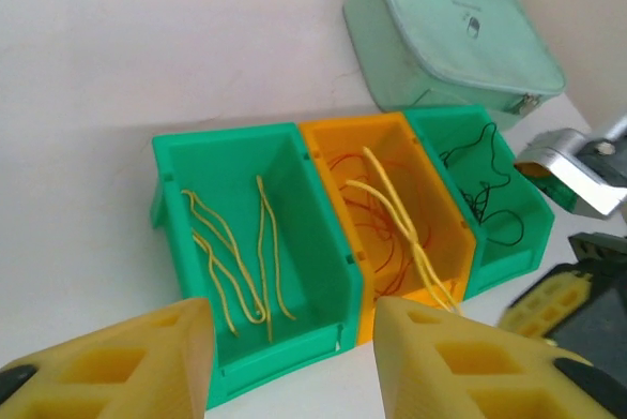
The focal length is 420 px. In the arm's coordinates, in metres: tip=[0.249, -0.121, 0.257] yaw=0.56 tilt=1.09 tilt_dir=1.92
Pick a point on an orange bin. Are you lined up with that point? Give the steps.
Orange bin: pixel (446, 206)
Where the gripper would land if lowered vertically: (160, 407)
Gap right in the image ≈ 0.211 m
Gap up in the image ≈ 0.154 m
Image right, in the arm's axes = (cos(yaw), sin(yaw)) = (cos(0.56), sin(0.56)) = (0.847, 0.531)
Image up, in the arm's axes = (-sin(yaw), cos(yaw)) = (-0.531, 0.847)
Move = gap right * image right + gap up * image up = 0.211 * (0.847, 0.531) + 0.154 * (-0.531, 0.847) = (0.097, 0.242) m
New position = tip + move = (0.249, -0.121) + (0.097, 0.242) = (0.346, 0.121) m
Distance to move = sqrt(0.097^2 + 0.242^2) = 0.261 m
Lined up (within 0.02 m)? 0.261 >= 0.02, so no
